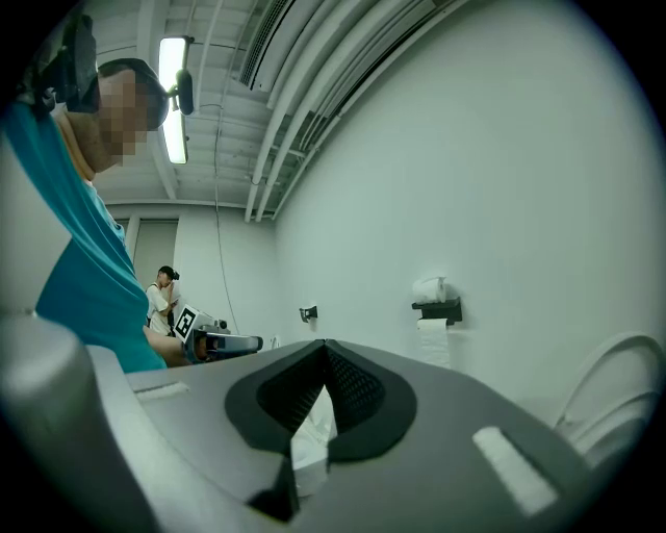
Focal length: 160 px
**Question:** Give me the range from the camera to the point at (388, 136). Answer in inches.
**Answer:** 28.3 inches

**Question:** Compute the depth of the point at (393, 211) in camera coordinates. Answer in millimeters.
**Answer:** 741 millimeters

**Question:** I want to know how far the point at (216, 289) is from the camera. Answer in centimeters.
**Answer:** 191.6 centimeters

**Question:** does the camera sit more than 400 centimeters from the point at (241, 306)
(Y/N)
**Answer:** N

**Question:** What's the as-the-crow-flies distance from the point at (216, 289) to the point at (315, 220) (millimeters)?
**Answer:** 1734 millimeters

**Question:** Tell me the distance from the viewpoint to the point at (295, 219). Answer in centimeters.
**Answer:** 182.2 centimeters

